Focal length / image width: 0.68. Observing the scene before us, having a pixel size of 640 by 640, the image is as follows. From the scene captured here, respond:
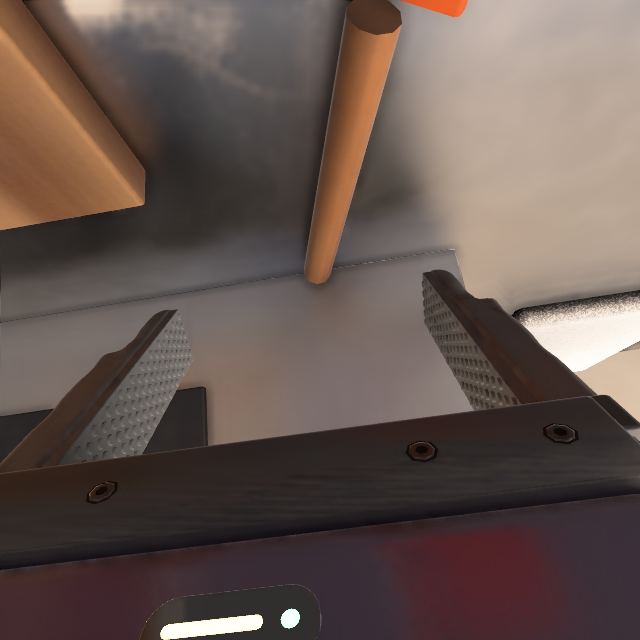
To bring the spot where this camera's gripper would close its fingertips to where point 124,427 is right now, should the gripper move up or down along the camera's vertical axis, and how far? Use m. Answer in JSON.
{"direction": "down", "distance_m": 0.032}

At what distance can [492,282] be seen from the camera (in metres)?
0.414

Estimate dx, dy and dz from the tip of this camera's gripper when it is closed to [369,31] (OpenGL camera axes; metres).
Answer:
(0.024, 0.096, 0.037)

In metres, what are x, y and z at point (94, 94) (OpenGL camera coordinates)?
(-0.091, 0.091, -0.179)

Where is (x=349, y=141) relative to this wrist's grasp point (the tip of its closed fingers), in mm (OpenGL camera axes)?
(20, 77, -8)

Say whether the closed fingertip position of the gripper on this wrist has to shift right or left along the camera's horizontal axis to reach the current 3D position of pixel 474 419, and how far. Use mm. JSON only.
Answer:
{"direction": "right", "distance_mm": 32}

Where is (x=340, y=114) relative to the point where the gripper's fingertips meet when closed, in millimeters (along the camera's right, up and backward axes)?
(15, 84, 3)

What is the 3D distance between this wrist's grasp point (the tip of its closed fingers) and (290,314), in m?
0.151

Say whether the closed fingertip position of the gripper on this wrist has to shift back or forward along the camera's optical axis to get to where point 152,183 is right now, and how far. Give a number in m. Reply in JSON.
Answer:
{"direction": "forward", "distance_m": 0.046}

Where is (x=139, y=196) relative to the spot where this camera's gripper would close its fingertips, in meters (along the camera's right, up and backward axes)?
(-0.079, 0.057, -0.024)

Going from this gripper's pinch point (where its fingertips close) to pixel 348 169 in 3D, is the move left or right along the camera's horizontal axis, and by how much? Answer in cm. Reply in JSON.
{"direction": "right", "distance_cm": 2.1}

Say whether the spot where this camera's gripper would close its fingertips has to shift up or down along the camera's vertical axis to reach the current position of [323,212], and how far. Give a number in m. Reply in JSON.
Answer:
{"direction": "up", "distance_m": 0.058}

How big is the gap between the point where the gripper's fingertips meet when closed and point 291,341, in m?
0.145

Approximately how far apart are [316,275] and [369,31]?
0.582 feet

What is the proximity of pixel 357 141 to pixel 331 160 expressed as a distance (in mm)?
18

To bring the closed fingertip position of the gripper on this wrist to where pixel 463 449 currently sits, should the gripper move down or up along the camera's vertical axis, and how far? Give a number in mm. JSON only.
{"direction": "down", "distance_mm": 21}

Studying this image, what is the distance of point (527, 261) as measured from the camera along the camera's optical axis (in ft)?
1.247

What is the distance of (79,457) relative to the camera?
10.4 cm

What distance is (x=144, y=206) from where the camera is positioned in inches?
9.80
